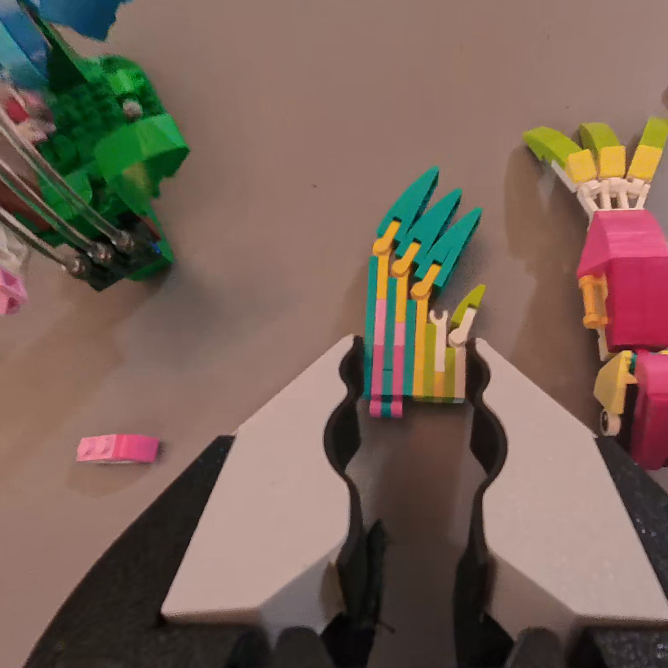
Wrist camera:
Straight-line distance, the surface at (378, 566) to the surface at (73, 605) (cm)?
About 8.8 cm
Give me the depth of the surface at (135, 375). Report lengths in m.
About 0.188 m
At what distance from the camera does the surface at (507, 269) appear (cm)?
About 16.2 cm
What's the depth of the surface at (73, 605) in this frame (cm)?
About 6.7 cm
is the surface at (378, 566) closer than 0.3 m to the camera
Yes
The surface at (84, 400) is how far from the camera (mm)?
About 189 mm
